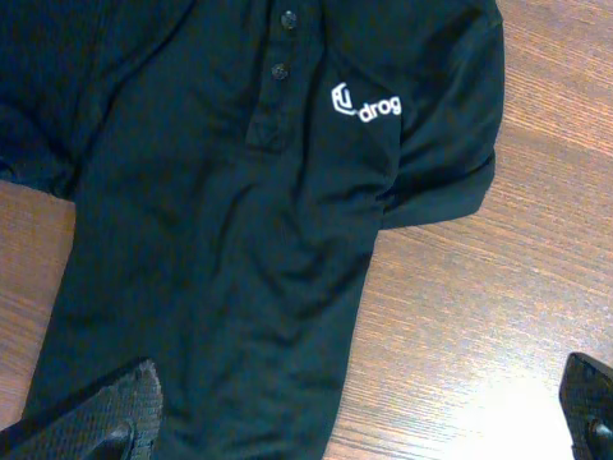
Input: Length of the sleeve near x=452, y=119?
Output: 0.138 m.
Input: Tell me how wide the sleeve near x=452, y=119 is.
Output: 0.067 m.
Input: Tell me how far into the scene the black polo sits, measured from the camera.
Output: 0.277 m.
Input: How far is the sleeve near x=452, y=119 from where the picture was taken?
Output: 0.286 m.
